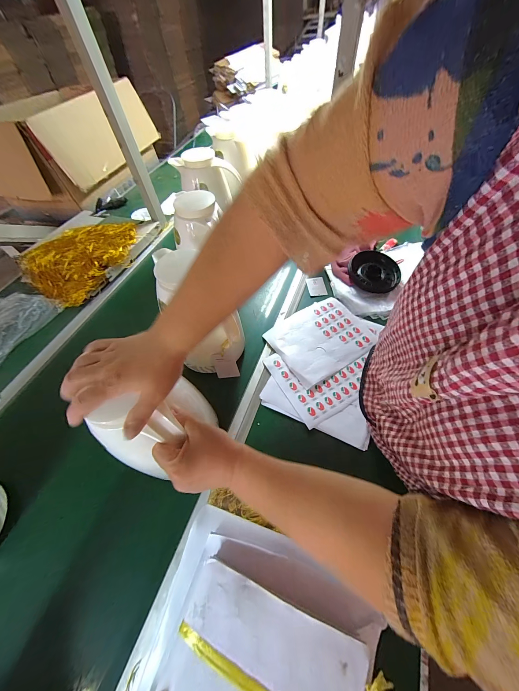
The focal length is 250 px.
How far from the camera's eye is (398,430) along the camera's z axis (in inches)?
11.84

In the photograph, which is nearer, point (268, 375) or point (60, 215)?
point (268, 375)

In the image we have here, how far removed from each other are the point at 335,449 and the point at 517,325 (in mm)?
400

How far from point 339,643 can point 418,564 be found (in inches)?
6.06

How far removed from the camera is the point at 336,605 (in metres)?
0.29

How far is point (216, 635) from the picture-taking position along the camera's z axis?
25.9 centimetres

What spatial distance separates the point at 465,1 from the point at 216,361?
0.49 metres

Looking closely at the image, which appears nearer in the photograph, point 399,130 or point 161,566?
point 399,130

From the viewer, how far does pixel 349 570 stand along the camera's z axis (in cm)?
20.5

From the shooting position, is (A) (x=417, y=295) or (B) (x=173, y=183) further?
(B) (x=173, y=183)

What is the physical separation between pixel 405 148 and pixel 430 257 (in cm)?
10.6

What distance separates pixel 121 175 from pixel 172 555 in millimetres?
1359

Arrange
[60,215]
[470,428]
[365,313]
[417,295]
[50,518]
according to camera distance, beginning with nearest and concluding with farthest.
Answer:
[470,428] < [417,295] < [50,518] < [365,313] < [60,215]

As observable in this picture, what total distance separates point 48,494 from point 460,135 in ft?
2.39

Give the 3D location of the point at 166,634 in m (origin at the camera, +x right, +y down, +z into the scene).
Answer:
(-0.108, 0.338, 0.287)

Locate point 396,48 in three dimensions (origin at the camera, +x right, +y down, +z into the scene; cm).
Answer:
(8.6, -18.6, 15.3)

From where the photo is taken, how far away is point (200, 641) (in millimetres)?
259

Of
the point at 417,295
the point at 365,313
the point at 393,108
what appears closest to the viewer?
the point at 393,108

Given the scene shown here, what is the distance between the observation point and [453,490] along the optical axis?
204 millimetres

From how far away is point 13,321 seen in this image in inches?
25.78

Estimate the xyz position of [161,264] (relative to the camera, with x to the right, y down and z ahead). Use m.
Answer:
(-0.168, -0.138, 0.418)

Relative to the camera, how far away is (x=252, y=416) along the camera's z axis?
1.682 ft

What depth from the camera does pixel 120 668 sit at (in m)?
0.34
